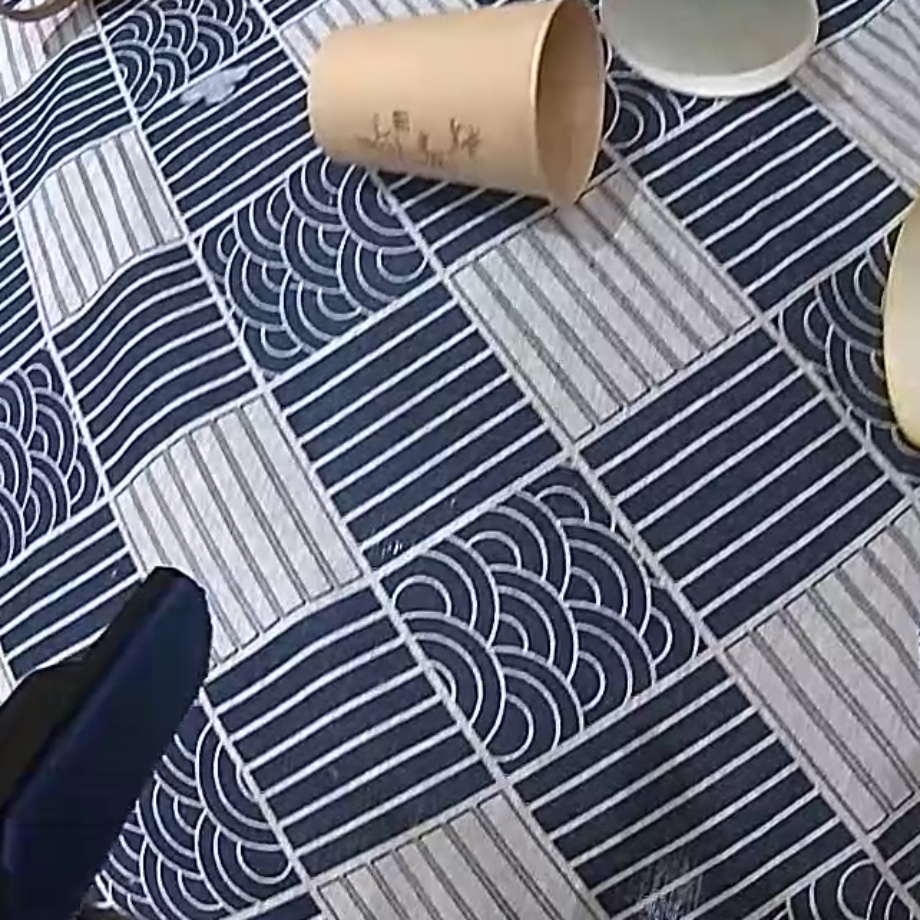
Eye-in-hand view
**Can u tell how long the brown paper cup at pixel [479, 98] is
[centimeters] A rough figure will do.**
10 centimeters

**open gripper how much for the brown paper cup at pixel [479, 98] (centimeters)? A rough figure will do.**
5 centimeters

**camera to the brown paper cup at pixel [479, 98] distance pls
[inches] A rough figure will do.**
10 inches

